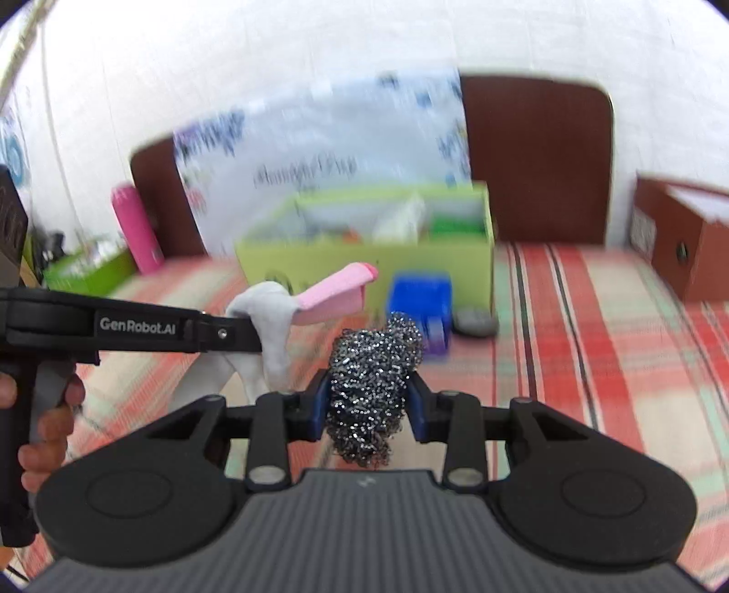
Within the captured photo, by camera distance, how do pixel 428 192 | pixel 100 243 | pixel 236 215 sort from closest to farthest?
1. pixel 428 192
2. pixel 236 215
3. pixel 100 243

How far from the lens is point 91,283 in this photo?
0.503 meters

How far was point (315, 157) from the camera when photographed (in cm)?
45.8

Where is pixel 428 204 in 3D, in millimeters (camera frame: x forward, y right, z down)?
(429, 84, -118)

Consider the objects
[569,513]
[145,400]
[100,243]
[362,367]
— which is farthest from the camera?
[100,243]

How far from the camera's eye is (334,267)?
34.0 cm

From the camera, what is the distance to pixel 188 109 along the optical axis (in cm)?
47.7

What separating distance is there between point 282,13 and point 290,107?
0.532 ft

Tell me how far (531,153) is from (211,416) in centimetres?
45.3

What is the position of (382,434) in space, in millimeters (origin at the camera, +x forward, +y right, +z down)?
(118, 6, 51)

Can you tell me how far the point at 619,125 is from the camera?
33.0 cm

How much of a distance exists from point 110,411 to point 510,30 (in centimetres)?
67.3

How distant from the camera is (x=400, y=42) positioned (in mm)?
361

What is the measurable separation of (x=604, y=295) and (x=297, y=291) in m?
0.352

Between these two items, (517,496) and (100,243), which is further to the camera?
(100,243)

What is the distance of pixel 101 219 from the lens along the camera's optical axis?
680 millimetres

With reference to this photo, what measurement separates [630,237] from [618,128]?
0.165 metres

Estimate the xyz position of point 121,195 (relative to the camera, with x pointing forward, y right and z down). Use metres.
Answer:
(0.513, -0.471, -0.191)

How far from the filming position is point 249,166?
0.488m

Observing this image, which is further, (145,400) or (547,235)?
(547,235)

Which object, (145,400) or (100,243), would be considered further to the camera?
(100,243)

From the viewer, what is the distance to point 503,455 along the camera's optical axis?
0.658ft

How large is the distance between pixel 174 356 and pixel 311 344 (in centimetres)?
17.6
